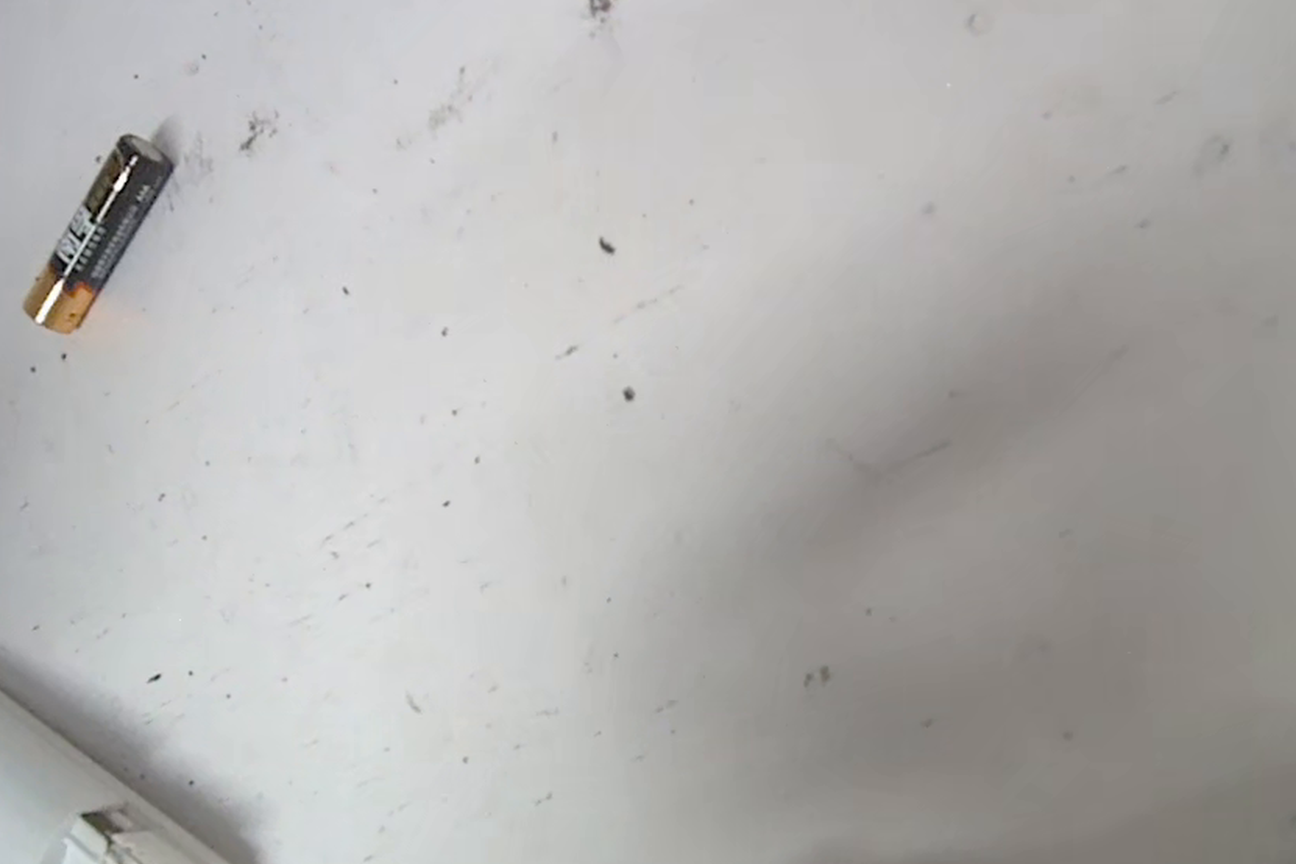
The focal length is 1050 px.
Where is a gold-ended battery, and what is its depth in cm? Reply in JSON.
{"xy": [134, 170], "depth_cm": 21.7}
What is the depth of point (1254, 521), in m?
0.114
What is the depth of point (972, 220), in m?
0.133
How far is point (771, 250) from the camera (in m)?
0.147
